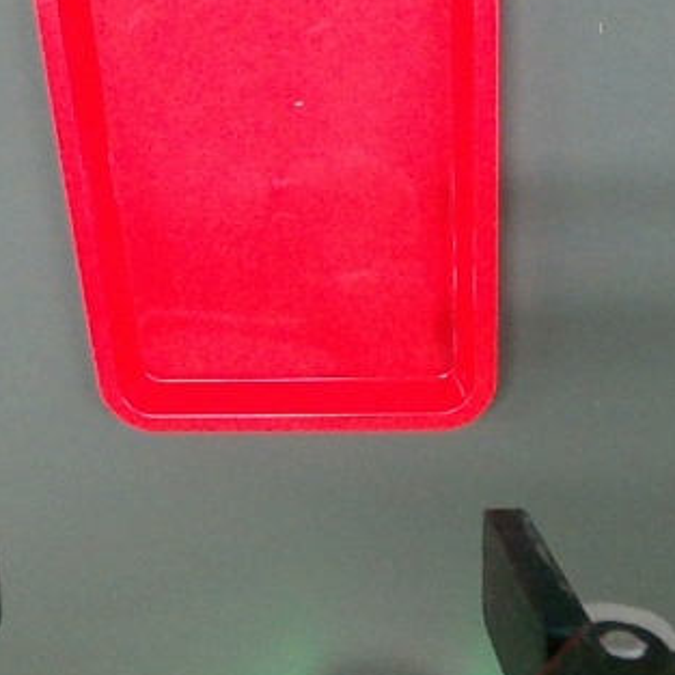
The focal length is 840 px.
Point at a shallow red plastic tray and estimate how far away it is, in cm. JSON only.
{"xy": [272, 67], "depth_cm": 50.5}
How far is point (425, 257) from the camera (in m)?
0.53
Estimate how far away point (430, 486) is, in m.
0.59
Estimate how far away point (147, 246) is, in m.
0.55
